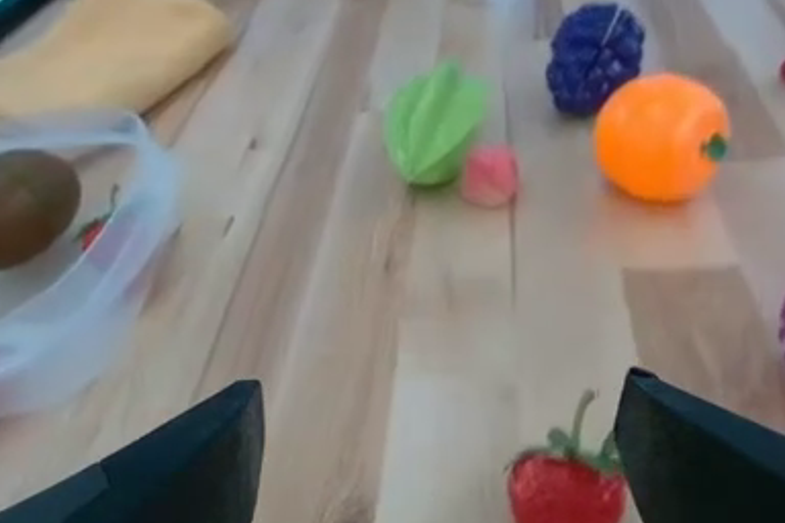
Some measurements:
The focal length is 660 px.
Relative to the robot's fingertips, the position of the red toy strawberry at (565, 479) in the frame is lower.
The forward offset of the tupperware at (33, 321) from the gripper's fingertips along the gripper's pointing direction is 11.0 cm.
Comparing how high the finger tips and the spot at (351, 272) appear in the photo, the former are lower.
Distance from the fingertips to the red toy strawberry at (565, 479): 8.4 cm.
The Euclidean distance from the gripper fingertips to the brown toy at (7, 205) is 25.9 cm.
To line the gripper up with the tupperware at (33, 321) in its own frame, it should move 12.6 cm to the left and 3.1 cm down.
